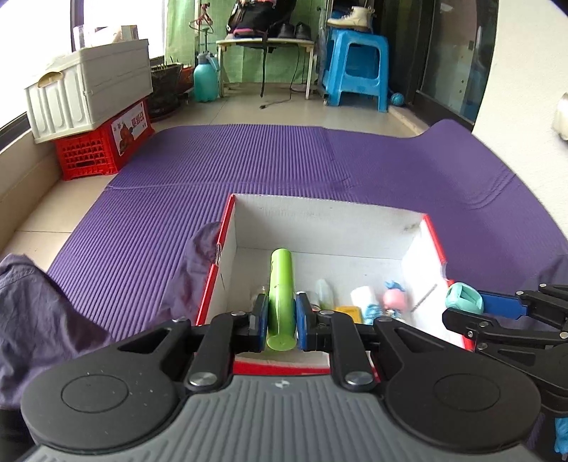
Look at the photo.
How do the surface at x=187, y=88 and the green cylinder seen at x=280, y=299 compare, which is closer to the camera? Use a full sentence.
Of the surface at x=187, y=88 and the green cylinder seen at x=280, y=299, nearest the camera position is the green cylinder seen at x=280, y=299.
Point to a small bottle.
x=325, y=293
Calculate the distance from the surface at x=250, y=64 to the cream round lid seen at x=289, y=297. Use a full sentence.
I can't answer that: there isn't a cream round lid in the photo.
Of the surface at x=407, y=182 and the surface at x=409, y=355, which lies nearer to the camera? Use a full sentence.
Weighing the surface at x=407, y=182 against the surface at x=409, y=355 for camera distance, the nearer is the surface at x=409, y=355.
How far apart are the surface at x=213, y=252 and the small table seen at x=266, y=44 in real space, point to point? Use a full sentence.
Taking depth into account, the surface at x=213, y=252 and the small table seen at x=266, y=44 are 49.5 inches apart.
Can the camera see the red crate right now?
Yes.
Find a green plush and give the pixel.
I'd need a view that shows the green plush, and this one doesn't.
